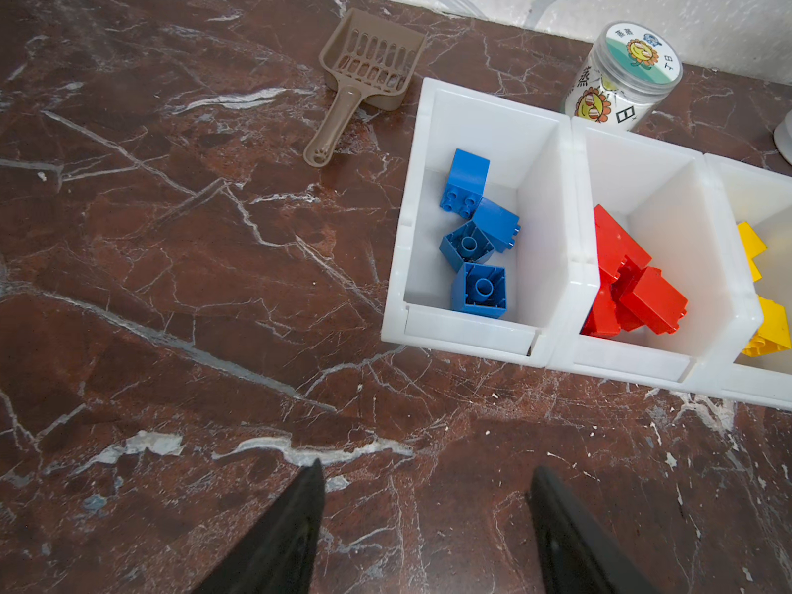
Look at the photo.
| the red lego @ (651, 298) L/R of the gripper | Right. |
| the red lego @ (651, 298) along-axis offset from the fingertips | 16.3 centimetres. |
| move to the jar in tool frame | Right by 18.6 centimetres, up by 12.1 centimetres and forward by 28.5 centimetres. |
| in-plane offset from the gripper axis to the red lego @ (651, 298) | Right by 17.4 centimetres and down by 2.8 centimetres. |
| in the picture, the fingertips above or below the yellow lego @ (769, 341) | Below. |
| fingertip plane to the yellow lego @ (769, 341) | 17.2 centimetres. |
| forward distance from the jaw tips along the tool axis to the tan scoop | 37.4 centimetres. |
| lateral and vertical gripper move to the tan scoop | Left by 5.6 centimetres and up by 14.3 centimetres. |
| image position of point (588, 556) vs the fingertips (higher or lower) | Lower. |
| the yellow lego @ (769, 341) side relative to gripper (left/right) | Right. |
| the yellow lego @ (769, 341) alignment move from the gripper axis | Right by 29.5 centimetres and down by 7.2 centimetres. |
